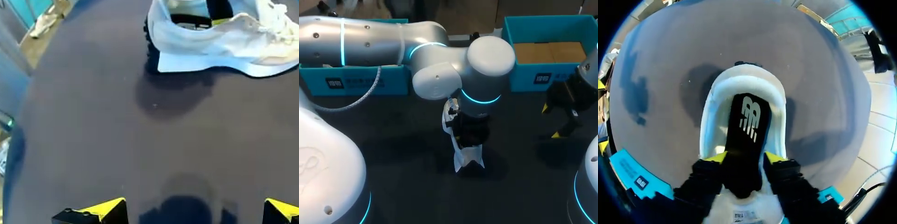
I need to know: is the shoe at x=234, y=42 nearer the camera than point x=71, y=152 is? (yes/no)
yes
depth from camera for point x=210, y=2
0.196 m
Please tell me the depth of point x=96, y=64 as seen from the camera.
0.347 m
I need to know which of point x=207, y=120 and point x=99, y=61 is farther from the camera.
point x=99, y=61
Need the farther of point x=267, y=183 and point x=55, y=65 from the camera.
point x=55, y=65
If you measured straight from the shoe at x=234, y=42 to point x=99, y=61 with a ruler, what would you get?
0.241 m
